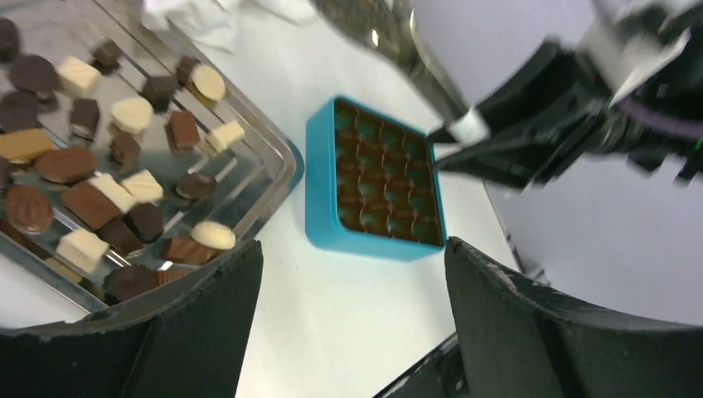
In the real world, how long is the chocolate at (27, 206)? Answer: About 1.4 inches
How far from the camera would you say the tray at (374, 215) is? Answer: About 16.9 inches
